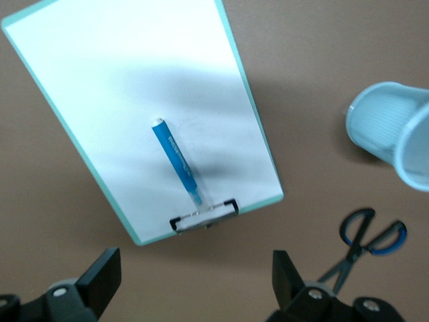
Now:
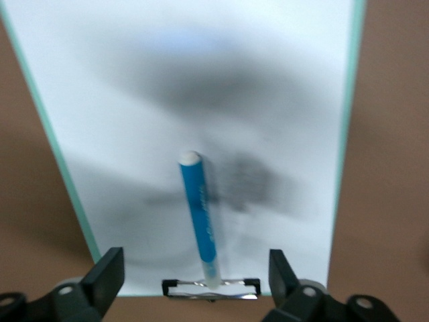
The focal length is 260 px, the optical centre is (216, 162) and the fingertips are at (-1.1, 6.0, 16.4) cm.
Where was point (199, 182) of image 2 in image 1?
[167, 135]
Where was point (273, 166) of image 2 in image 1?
[210, 112]
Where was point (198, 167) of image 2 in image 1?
[163, 125]
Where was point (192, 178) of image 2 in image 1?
[161, 133]
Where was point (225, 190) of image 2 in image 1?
[187, 139]
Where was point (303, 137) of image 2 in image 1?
[221, 89]
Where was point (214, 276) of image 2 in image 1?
[201, 203]
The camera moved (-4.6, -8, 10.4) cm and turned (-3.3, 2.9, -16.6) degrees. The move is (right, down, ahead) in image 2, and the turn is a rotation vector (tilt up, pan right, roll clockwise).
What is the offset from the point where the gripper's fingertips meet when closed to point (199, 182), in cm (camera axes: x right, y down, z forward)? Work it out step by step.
Same point in image 1: (167, 135)
Lens distortion: small
Corrected for the turn = (167, 135) rotated by (3.3, -2.9, 16.6) degrees = (165, 105)
Disparity in y = 105 − 182 = -77 px
Pixels from centre = 105 − 162 = -57 px
Depth = (focal length × move down − pixels from centre × move ahead) / disparity = (260 × (-8) − (-57) × 10.4) / (-77) = (-2080 − (-592.8)) / (-77) = -1487.2 / (-77) = 19.3 cm
Right of the camera = (x − centre x) × depth / focal length = (199 − 216) × 19.3 / 260 = -1.3 cm
Down from the camera = (y − centre y) × depth / focal length = (182 − 162) × 19.3 / 260 = 1.5 cm
From the fingertips = (right, down, depth) − fingertips = (-1.3, 1.5, 19.3) − (-1.1, 6.0, 16.4) = (-0.2, -4.5, 2.9) cm
Between the fingers? no
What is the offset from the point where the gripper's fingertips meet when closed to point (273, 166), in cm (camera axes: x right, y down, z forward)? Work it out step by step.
Same point in image 1: (210, 112)
Lens distortion: small
Corrected for the turn = (210, 112) rotated by (3.3, -2.9, 16.6) degrees = (214, 95)
Disparity in y = 95 − 166 = -71 px
Pixels from centre = 95 − 162 = -67 px
Depth = (focal length × move down − pixels from centre × move ahead) / disparity = (260 × (-8) − (-67) × 10.4) / (-71) = (-2080 − (-696.8)) / (-71) = -1383.2 / (-71) = 19.5 cm
Right of the camera = (x − centre x) × depth / focal length = (273 − 216) × 19.5 / 260 = 4.3 cm
Down from the camera = (y − centre y) × depth / focal length = (166 − 162) × 19.5 / 260 = 0.3 cm
From the fingertips = (right, down, depth) − fingertips = (4.3, 0.3, 19.5) − (-1.1, 6.0, 16.4) = (5.4, -5.7, 3.1) cm
Between the fingers? no
